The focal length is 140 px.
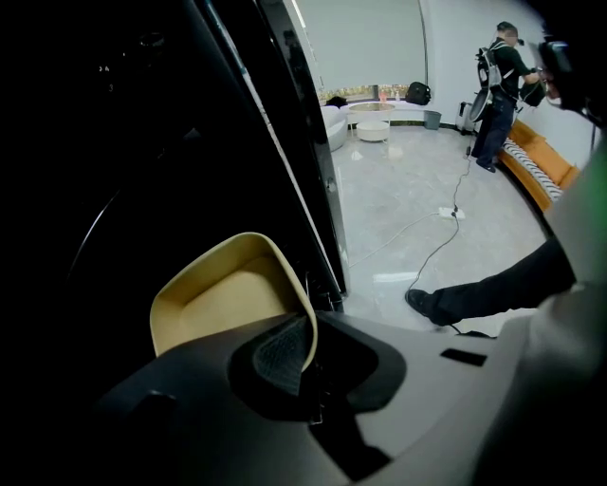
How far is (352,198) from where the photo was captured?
120.6cm

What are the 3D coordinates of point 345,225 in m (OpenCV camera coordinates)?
(0.311, -0.135, 1.089)

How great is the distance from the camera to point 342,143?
1.71 m

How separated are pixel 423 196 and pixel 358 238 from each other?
755mm

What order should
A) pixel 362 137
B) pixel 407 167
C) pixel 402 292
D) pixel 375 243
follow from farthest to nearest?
pixel 362 137 > pixel 407 167 > pixel 375 243 > pixel 402 292

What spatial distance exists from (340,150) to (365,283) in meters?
1.74

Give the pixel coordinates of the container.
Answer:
[223, 295]

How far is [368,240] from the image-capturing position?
971mm

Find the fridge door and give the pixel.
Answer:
[285,172]

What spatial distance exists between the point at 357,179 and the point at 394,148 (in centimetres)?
86.8

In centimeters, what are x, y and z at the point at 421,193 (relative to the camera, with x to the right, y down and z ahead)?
(103.2, -44.3, 103.7)

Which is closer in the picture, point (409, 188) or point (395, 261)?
point (395, 261)

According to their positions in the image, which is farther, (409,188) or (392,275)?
(409,188)

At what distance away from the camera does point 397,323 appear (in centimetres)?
67.3

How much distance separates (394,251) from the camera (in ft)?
2.88

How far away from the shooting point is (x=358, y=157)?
4.997 ft

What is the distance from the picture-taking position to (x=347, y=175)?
4.583ft

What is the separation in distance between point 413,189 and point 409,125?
190.1 cm

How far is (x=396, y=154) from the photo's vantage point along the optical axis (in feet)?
4.58
